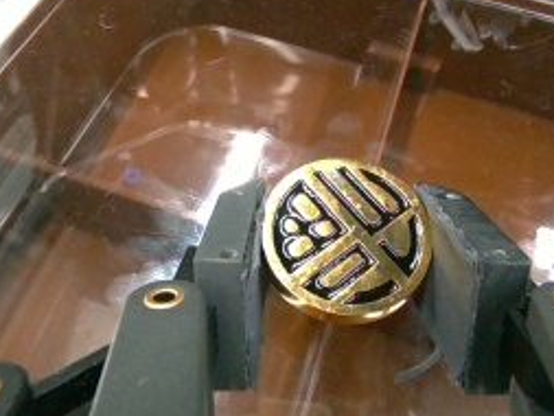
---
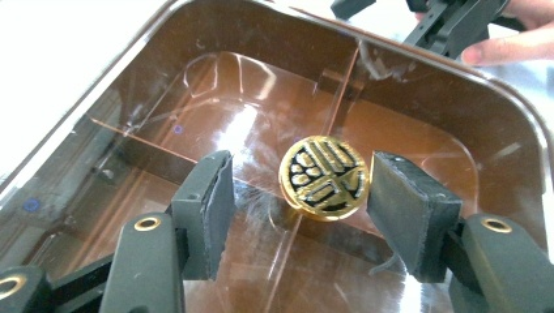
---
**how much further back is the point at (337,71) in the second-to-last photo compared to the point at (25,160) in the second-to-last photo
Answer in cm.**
The extra depth of the point at (337,71) in the second-to-last photo over the point at (25,160) in the second-to-last photo is 4.9 centimeters.

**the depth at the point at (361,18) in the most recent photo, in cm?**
In camera coordinates, the point at (361,18) in the most recent photo has a depth of 27.8 centimeters.

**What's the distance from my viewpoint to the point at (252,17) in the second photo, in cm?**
The estimated depth of the point at (252,17) in the second photo from the camera is 20.3 centimeters.

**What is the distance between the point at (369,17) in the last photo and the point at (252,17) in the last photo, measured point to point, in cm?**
The distance from the point at (369,17) in the last photo to the point at (252,17) in the last photo is 13.8 centimeters.

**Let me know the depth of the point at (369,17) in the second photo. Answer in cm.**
The point at (369,17) in the second photo appears at a camera distance of 28.0 centimeters.

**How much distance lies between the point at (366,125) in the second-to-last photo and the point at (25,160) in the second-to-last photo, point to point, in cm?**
The estimated distance from the point at (25,160) in the second-to-last photo to the point at (366,125) in the second-to-last photo is 14.0 centimeters.

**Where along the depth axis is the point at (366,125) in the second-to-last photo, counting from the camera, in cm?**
In camera coordinates, the point at (366,125) in the second-to-last photo has a depth of 21.5 centimeters.

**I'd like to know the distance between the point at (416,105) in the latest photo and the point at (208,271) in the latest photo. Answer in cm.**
The distance of the point at (416,105) in the latest photo from the point at (208,271) in the latest photo is about 20.0 centimeters.

